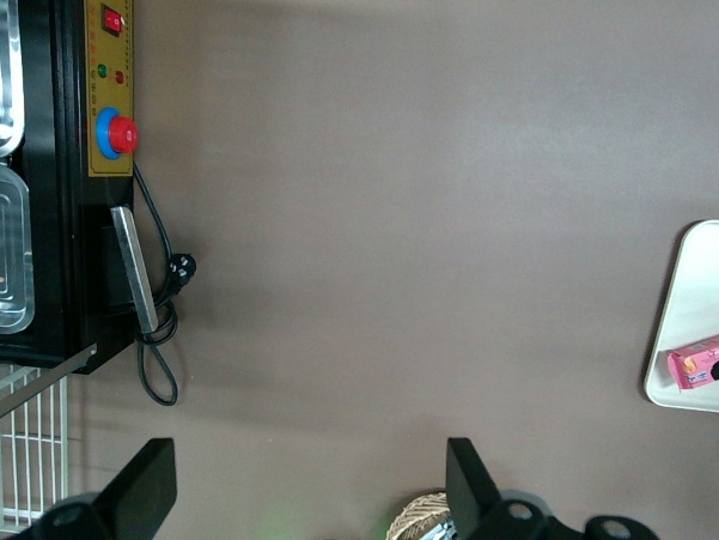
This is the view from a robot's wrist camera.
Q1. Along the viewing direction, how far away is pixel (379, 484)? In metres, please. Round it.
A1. 0.67 m

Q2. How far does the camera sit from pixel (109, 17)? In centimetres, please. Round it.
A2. 49 cm

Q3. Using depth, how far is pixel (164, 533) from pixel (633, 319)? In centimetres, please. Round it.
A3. 78 cm

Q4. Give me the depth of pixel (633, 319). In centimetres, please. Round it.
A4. 61 cm

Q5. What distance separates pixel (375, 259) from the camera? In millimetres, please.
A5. 605 mm

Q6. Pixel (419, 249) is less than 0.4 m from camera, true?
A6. Nope

